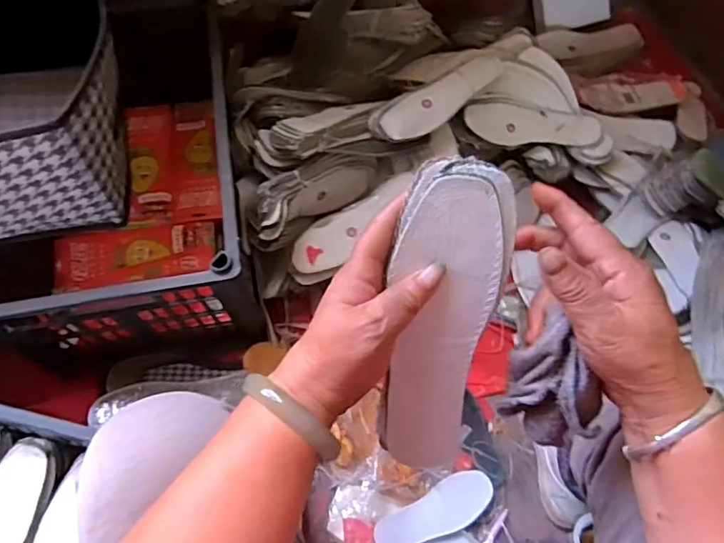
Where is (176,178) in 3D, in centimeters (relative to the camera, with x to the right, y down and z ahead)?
(-31.4, -15.7, 94.0)

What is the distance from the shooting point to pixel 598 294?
310 mm

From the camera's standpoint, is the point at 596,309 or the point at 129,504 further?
the point at 129,504

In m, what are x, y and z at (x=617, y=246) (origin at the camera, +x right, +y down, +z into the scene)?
(0.149, -0.015, 0.326)

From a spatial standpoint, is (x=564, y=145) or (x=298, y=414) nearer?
(x=298, y=414)

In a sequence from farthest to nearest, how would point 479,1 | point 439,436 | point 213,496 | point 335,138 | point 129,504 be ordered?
point 479,1 → point 335,138 → point 439,436 → point 129,504 → point 213,496

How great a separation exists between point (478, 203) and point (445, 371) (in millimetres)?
121

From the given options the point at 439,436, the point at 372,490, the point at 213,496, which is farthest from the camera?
the point at 372,490

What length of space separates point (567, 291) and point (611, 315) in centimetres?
2.7

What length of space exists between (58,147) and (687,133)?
1.00 meters

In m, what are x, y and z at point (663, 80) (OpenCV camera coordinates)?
(0.560, -0.355, 1.035)

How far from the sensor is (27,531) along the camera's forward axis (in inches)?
23.87

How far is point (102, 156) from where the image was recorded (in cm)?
61.4

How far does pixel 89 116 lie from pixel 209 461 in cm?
41.8

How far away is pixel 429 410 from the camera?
39.4 cm

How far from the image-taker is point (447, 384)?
38.3cm

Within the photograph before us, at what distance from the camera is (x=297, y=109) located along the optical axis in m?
0.88

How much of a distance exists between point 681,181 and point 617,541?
1.935ft

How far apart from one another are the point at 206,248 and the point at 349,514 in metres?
0.45

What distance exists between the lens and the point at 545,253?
1.044 feet

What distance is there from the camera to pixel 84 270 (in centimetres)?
86.2

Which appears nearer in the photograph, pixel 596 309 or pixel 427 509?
pixel 596 309

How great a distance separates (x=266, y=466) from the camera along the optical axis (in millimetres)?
311
